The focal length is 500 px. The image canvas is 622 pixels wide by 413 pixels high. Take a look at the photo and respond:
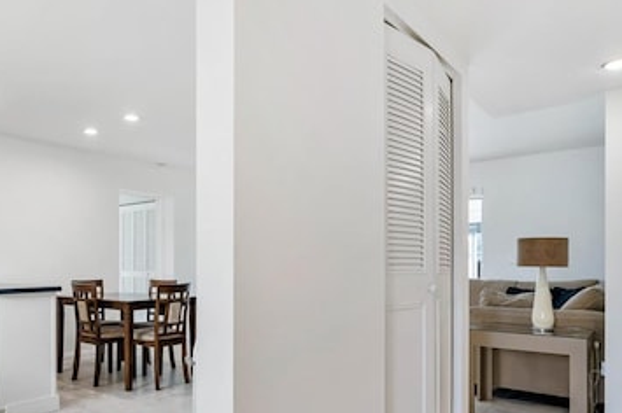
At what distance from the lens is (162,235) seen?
22.0 feet

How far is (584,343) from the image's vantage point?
3.53 meters

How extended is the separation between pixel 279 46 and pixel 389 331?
3.87 ft

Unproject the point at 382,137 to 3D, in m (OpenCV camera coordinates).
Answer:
(0.26, -0.26, 2.02)

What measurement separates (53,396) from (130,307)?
3.21 feet

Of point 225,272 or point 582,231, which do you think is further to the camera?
point 582,231

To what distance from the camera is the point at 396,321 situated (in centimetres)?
209

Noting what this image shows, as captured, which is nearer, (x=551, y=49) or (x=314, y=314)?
(x=314, y=314)

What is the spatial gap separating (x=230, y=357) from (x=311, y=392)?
38 cm

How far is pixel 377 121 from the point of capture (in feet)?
6.53

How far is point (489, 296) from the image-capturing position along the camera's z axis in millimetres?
5116

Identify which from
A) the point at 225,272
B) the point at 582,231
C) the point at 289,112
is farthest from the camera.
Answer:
the point at 582,231

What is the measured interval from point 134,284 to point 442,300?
5114 millimetres

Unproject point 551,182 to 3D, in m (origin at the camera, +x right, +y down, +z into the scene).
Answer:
(2.86, -0.24, 6.74)

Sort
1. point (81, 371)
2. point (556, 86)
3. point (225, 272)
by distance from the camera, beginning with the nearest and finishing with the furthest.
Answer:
point (225, 272), point (556, 86), point (81, 371)

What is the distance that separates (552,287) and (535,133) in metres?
1.63

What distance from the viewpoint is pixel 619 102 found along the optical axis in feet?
11.6

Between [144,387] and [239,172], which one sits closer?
[239,172]

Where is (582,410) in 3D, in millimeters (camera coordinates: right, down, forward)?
(1749, 1360, 3500)

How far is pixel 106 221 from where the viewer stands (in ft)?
19.2

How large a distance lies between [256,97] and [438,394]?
1.82m

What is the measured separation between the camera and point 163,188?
6660 mm

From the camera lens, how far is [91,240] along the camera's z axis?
570 centimetres
